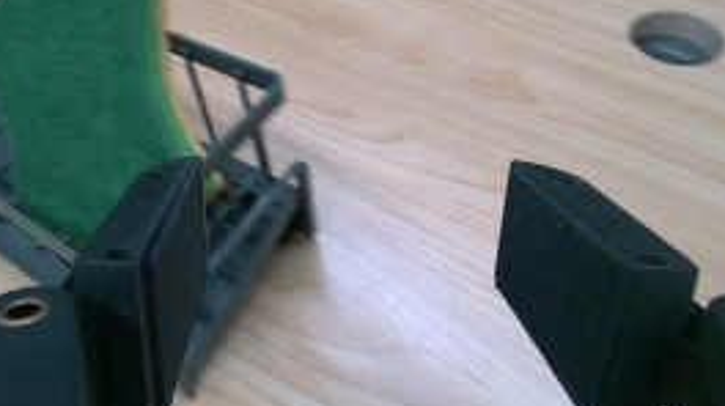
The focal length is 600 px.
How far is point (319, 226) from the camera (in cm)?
29.0
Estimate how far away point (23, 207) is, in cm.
21.8
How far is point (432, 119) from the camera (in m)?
0.325
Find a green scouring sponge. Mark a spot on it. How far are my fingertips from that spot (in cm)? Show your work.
Where the fingertips would meet: at (351, 218), depth ≈ 11.2 cm
Green scouring sponge: at (64, 37), depth ≈ 20.8 cm
Forward = object depth − fingertip depth = 20.8 − 11.2 = 9.6 cm
Right of the fingertips ≈ -9.3 cm
Down from the fingertips ≈ -5.8 cm
Total distance = √(forward² + right² + down²) = √(9.6² + (-9.3)² + (-5.8)²) = 14.6 cm
